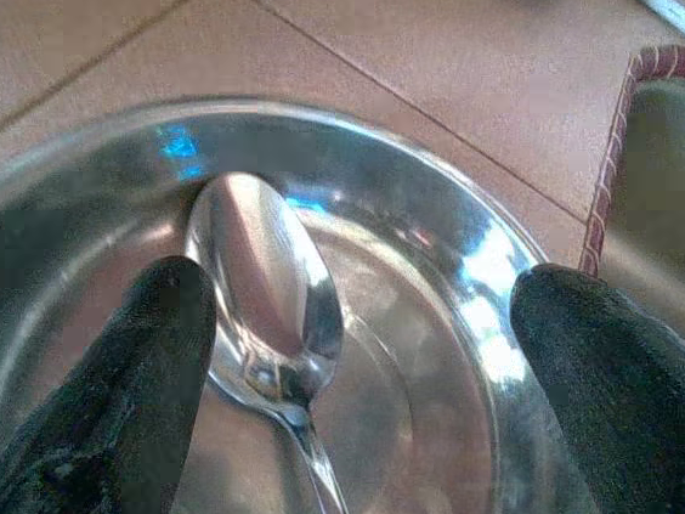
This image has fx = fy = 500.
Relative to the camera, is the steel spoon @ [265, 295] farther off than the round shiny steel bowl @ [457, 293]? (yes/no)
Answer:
no
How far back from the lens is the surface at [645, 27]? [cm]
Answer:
Roughly 31.0 cm from the viewpoint.
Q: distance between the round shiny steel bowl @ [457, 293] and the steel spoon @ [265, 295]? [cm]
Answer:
~7.2 cm
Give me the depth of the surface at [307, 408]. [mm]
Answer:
Depth: 132 mm.
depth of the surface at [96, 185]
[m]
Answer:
0.133 m.
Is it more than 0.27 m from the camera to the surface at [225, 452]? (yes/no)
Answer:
no
